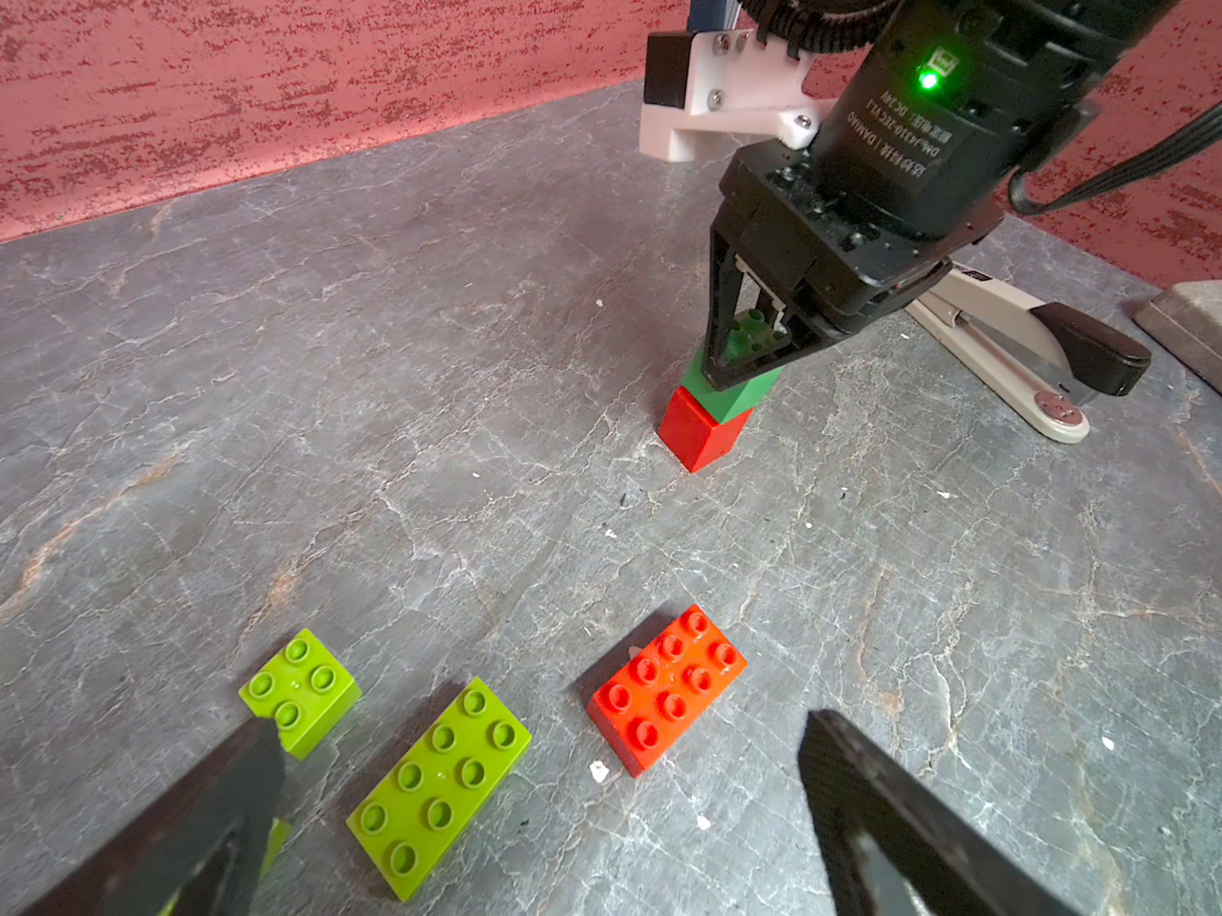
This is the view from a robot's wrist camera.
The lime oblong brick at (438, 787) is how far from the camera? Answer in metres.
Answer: Approx. 0.194 metres
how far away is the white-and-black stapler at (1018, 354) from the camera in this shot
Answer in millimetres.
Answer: Approx. 384 millimetres
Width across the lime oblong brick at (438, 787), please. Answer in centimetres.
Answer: Approx. 3.2 centimetres
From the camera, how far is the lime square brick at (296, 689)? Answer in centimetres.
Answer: Approx. 20.8 centimetres
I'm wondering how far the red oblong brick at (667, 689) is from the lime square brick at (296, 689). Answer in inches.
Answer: Approx. 5.9 inches
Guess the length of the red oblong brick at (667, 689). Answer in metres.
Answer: Approx. 0.066 metres
